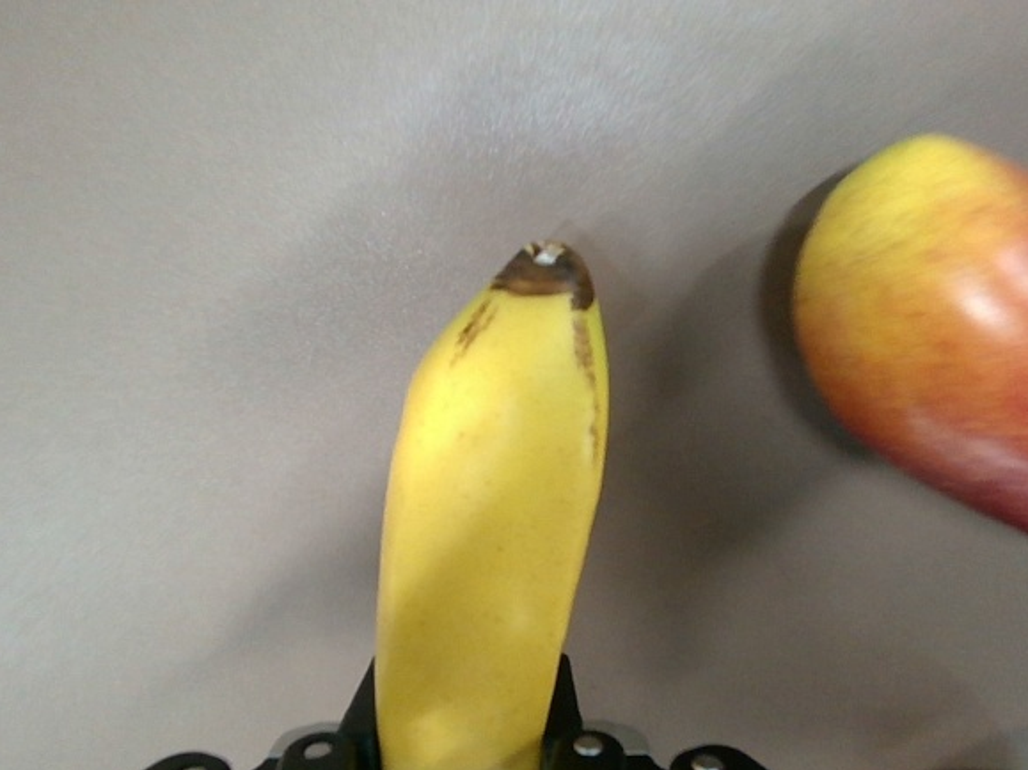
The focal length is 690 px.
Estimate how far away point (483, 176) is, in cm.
16.2
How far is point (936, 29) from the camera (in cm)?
14.8
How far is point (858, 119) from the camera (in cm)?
15.4
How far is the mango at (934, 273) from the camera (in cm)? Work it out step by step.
Physical span ≈ 7.0 cm
Edge pixels: (934, 135), (934, 487)
Span in the image = 487 - 135 = 352 px
Depth = focal length * physical span / span in the image = 690 * 7.0 / 352 = 13.7 cm
